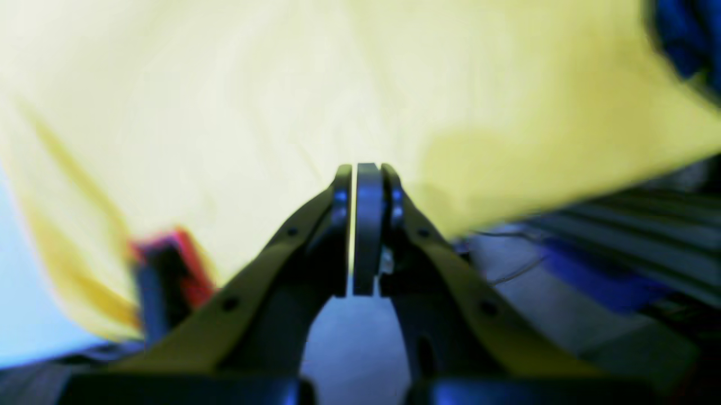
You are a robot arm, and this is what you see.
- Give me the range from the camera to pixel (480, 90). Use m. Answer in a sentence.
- From the look of it, pixel (480, 90) is 0.178 metres from the camera.
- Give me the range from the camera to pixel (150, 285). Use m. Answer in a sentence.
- From the look of it, pixel (150, 285) is 0.165 metres from the camera.
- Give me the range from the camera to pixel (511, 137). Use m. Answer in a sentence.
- From the look of it, pixel (511, 137) is 0.183 metres from the camera.
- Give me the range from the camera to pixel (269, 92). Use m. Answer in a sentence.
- From the look of it, pixel (269, 92) is 0.176 metres from the camera.
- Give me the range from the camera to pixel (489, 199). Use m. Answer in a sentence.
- From the look of it, pixel (489, 199) is 0.190 metres from the camera.
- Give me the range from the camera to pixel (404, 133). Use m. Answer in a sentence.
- From the look of it, pixel (404, 133) is 0.182 metres from the camera.
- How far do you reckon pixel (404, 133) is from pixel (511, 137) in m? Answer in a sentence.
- The estimated distance from pixel (511, 137) to pixel (404, 133) is 0.064 metres.
